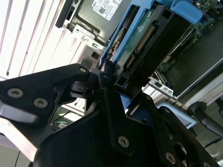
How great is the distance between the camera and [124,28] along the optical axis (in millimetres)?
167

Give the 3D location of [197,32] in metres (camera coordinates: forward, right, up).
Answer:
(0.417, 0.265, 0.155)

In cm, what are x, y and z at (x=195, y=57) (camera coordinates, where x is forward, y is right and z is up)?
(39.9, 24.7, 7.4)

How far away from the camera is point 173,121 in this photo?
0.356 feet

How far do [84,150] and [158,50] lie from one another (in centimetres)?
8.3

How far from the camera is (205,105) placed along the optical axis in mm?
600

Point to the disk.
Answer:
(139,42)

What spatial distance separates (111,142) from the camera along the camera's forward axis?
6.2 centimetres

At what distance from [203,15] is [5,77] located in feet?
2.301

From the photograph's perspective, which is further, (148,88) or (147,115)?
(148,88)

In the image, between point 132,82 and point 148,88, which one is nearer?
point 132,82

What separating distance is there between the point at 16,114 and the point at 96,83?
65 mm

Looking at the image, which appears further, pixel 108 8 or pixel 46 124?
pixel 108 8

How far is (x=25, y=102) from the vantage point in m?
0.064

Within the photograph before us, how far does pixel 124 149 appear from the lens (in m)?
0.062

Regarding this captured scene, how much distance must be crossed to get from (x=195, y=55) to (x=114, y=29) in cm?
27.3

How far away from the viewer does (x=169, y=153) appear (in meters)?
0.071

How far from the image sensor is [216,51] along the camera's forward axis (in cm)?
34.3
